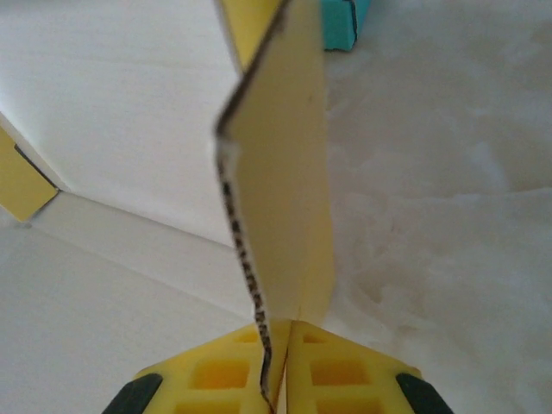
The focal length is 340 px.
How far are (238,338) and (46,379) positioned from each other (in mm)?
173

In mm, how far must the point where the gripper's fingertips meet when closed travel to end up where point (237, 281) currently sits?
79

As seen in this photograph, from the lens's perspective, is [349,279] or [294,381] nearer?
[294,381]

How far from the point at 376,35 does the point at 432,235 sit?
0.384ft

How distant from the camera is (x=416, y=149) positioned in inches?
6.37

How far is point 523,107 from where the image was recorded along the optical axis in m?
0.15

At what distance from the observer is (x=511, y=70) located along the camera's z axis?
0.16 meters

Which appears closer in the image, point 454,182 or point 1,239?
point 454,182

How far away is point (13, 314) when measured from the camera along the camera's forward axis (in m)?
0.21

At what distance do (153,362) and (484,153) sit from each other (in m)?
0.19

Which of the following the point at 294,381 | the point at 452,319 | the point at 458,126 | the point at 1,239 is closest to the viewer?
the point at 294,381

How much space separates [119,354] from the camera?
0.583 ft

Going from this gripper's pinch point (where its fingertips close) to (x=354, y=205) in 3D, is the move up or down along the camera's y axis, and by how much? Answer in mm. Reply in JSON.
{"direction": "up", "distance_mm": 38}

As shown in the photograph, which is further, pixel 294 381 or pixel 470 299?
pixel 470 299

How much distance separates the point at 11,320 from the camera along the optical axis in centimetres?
20.8

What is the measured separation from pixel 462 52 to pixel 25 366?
295mm

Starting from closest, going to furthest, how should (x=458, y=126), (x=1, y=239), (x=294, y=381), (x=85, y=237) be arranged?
(x=294, y=381)
(x=458, y=126)
(x=85, y=237)
(x=1, y=239)

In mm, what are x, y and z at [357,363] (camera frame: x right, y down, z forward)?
(17, 32, 70)

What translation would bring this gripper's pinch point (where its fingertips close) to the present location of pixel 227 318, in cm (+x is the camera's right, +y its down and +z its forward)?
(-2.5, 1.7, 7.2)

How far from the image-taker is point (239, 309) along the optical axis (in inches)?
6.51

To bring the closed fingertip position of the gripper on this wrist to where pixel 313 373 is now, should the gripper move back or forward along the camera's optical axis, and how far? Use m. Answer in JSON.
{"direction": "back", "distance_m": 0.028}

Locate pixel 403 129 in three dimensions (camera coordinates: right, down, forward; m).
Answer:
(0.063, -0.040, 0.167)

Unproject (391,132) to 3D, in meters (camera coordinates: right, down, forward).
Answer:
(0.057, -0.039, 0.168)

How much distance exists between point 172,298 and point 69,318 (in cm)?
6.9

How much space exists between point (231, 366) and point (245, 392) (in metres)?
0.01

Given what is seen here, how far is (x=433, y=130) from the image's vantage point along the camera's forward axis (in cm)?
16.2

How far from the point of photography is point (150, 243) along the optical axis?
0.634ft
